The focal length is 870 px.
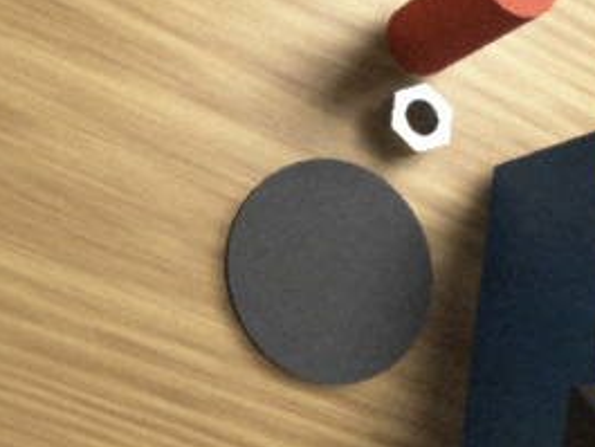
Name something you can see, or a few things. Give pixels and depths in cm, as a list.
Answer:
- nut (427, 115): 37.4 cm
- cylinder (474, 5): 32.6 cm
- coaster (328, 272): 34.6 cm

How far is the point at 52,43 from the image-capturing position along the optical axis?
0.317 meters

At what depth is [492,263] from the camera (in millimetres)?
373

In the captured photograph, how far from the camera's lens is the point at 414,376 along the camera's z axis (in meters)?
0.359

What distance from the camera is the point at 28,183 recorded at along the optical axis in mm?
306

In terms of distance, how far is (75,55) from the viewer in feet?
1.051
